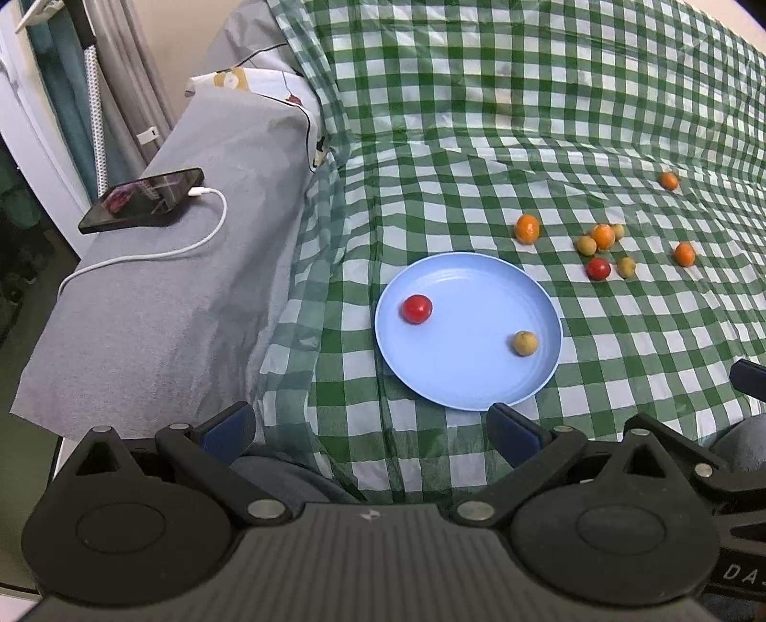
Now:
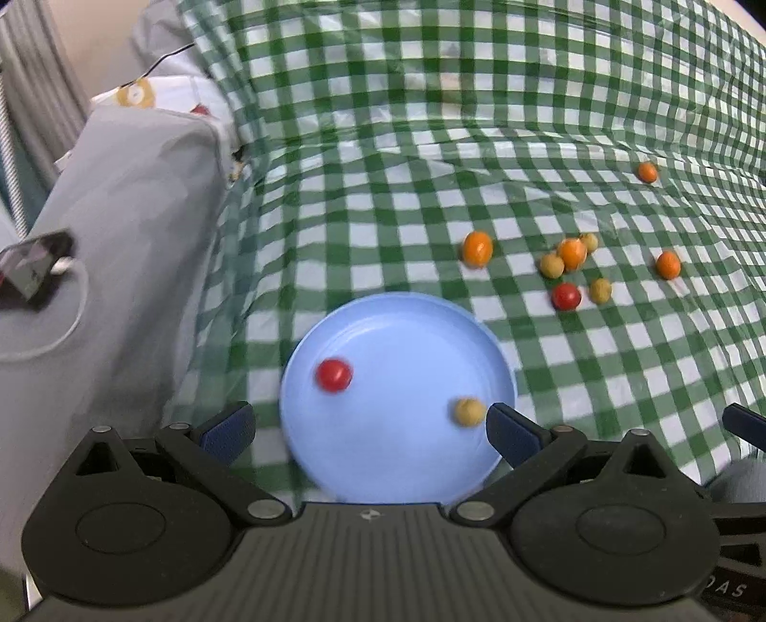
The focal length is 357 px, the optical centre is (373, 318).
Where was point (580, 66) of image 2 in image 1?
[613, 87]
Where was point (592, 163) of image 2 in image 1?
[622, 171]
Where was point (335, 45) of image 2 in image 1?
[408, 58]
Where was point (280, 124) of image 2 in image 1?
[359, 121]
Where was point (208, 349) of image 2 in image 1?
[309, 284]
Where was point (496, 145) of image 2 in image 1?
[540, 151]
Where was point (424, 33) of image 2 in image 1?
[483, 53]
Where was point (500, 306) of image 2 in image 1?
[546, 272]
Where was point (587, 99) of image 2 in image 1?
[618, 116]
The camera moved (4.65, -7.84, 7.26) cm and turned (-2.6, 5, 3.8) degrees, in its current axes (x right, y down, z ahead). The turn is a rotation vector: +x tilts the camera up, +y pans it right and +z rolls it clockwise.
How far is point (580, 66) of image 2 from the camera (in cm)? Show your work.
Same point in image 1: (613, 87)
Lens distortion: too large to triangulate
Depth ≈ 43.4 cm
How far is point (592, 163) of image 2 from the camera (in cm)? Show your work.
Same point in image 1: (622, 171)
Lens distortion: too large to triangulate
Depth ≈ 47.8 cm
